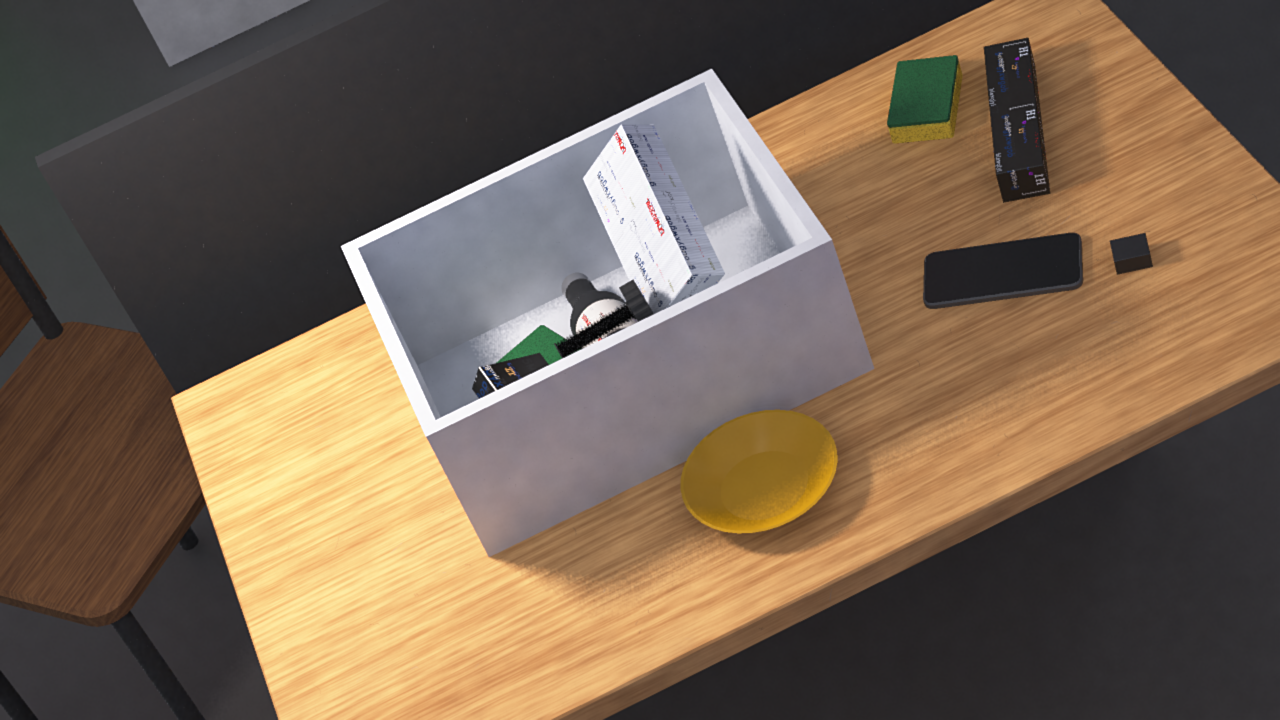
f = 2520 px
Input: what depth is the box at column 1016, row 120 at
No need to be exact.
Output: 248 cm.
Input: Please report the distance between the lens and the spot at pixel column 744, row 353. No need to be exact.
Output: 229 cm.
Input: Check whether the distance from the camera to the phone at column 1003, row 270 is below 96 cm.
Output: No.
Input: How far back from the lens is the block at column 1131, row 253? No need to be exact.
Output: 234 cm.
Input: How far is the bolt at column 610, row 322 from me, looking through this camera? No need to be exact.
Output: 232 cm.
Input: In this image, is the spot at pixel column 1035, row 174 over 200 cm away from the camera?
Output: Yes.
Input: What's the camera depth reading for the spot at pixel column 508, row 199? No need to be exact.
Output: 246 cm.
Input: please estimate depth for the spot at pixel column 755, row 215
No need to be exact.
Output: 255 cm.
